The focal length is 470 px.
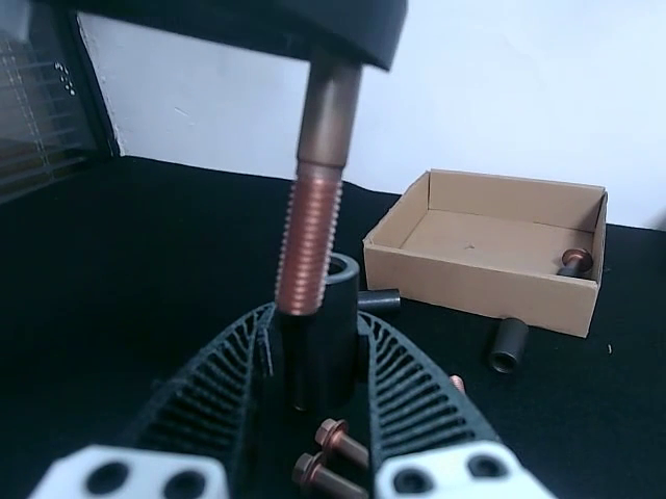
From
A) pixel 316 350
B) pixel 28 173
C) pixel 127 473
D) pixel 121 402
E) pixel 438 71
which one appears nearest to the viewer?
pixel 127 473

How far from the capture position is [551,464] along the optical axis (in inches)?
6.89

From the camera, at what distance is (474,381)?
21.4cm

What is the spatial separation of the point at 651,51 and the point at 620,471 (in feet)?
0.774

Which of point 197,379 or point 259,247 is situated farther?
point 259,247

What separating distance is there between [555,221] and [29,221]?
1.393 ft

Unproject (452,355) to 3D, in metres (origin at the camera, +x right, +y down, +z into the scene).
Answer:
(0.060, 0.054, 0.230)

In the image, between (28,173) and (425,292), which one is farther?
(28,173)

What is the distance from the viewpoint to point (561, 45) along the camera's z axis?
29.4cm

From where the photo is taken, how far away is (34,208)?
44.9 cm

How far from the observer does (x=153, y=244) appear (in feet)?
1.177

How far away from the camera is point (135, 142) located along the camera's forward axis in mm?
504

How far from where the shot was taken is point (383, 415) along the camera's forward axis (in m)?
0.091

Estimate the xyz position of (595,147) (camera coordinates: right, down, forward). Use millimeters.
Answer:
(175, -63, 310)

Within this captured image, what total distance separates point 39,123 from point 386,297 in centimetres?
39.5

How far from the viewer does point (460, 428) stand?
3.29 inches

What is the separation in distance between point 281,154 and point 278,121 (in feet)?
0.100
